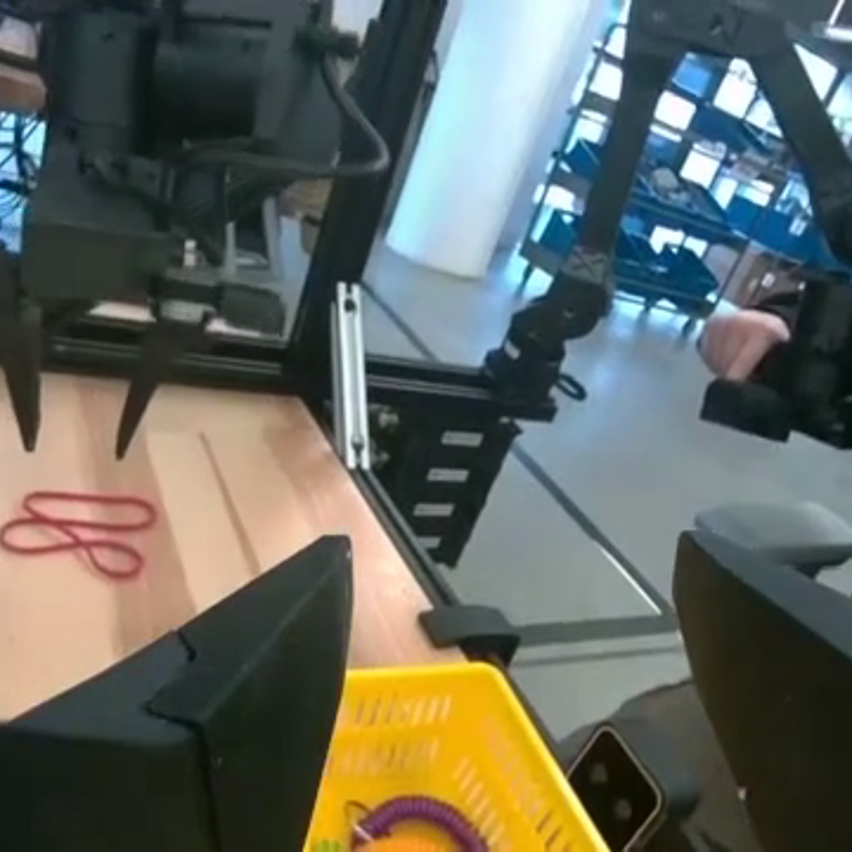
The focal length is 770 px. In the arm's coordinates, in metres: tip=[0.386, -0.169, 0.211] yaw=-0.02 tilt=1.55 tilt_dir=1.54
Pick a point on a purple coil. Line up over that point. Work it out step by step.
Purple coil: at (410, 808)
Where the gripper would land: below the picture
Offset right in the picture ≈ 0.038 m
Offset up in the picture ≈ 0.146 m
Picture right, in the arm's axes = (cos(yaw), sin(yaw)) = (cos(-0.02), sin(-0.02)) = (1.000, -0.020)
Picture up, in the arm's axes = (-sin(yaw), cos(yaw)) = (0.020, 1.000)
Move = offset right × picture right + offset up × picture up = 0.038 × (1.000, -0.020) + 0.146 × (0.020, 1.000) = (0.041, 0.145) m
New position = tip + move = (0.386, -0.169) + (0.041, 0.145) = (0.427, -0.024) m
Length of the move = √(0.041² + 0.145²) = 0.151 m
Lined up to begin with (within 0.02 m)? 0.151 ≥ 0.02, so no
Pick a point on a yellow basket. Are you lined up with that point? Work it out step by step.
Yellow basket: at (436, 737)
Where the gripper would land: below the picture
Offset right in the picture ≈ 0.045 m
Offset up in the picture ≈ 0.175 m
Picture right, in the arm's axes = (cos(yaw), sin(yaw)) = (cos(-0.02), sin(-0.02)) = (1.000, -0.020)
Picture up, in the arm's axes = (-sin(yaw), cos(yaw)) = (0.020, 1.000)
Move = offset right × picture right + offset up × picture up = 0.045 × (1.000, -0.020) + 0.175 × (0.020, 1.000) = (0.049, 0.174) m
New position = tip + move = (0.386, -0.169) + (0.049, 0.174) = (0.435, 0.005) m
Length of the move = √(0.049² + 0.174²) = 0.181 m
Lined up (within 0.02 m)? 0.181 ≥ 0.02, so no
